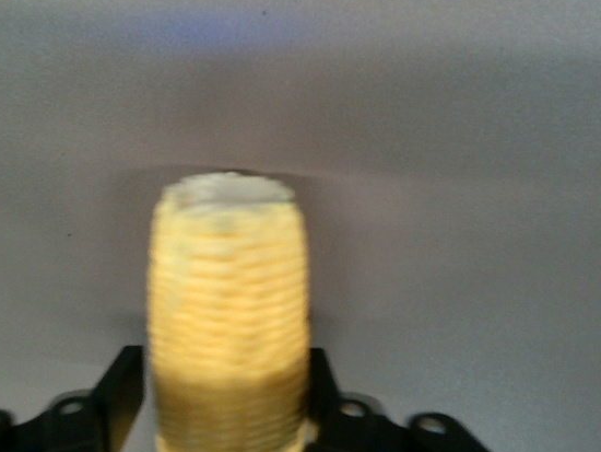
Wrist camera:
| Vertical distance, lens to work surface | 12.0 cm |
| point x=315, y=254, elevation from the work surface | 0.0 cm |
